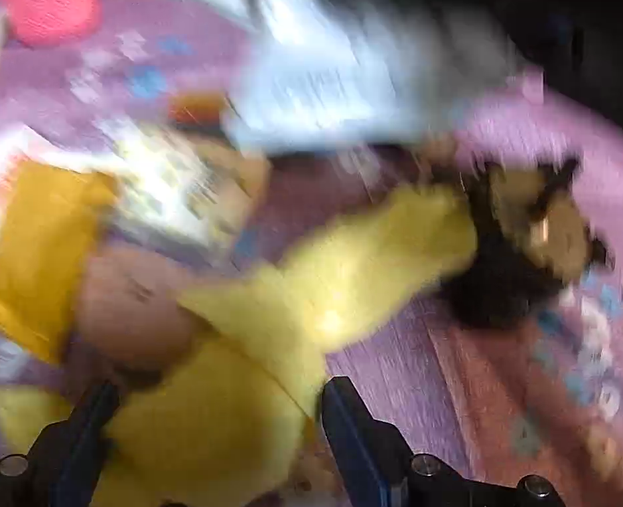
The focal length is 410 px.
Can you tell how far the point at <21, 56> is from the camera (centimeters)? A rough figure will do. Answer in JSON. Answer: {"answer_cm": 25}
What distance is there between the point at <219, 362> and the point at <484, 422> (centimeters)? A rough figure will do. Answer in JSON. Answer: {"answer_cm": 12}
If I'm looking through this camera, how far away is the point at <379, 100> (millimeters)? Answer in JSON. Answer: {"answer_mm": 98}
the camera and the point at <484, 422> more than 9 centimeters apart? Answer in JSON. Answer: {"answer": true}
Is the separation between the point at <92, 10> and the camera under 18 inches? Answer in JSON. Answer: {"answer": true}
